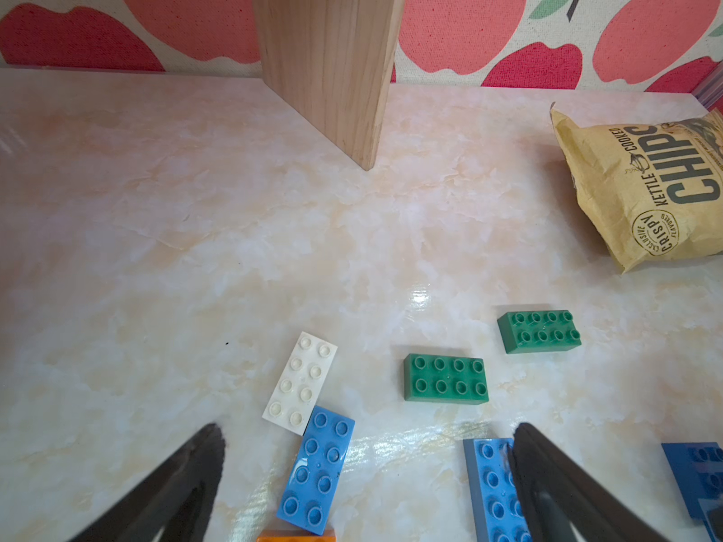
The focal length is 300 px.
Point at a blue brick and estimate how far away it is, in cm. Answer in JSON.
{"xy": [699, 460], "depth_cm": 23.3}
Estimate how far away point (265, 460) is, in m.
0.217
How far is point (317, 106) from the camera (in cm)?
36.3
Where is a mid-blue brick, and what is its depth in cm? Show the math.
Location: (307, 497)
Opposite edges: (294, 462), (338, 477)
Size in the image = sqrt((338 - 294)**2 + (477 - 462)**2) = 46 px
Physical size ~ 3.0 cm
Depth = focal length * physical size / size in the image = 300 * 3.0 / 46 = 19.6 cm
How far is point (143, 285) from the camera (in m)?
0.265
